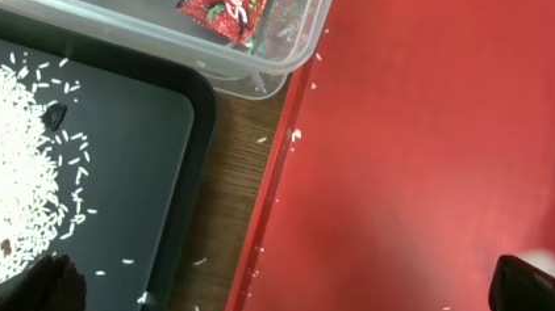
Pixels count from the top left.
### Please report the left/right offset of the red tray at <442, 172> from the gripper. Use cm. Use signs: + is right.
11.9

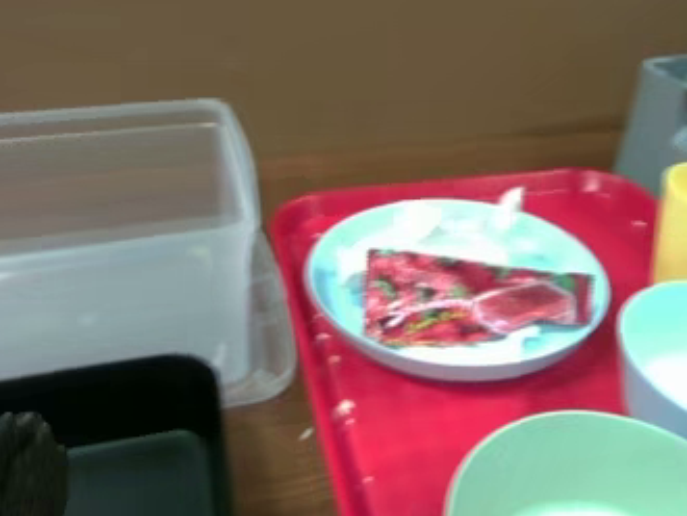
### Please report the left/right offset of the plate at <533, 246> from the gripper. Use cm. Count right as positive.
9.9

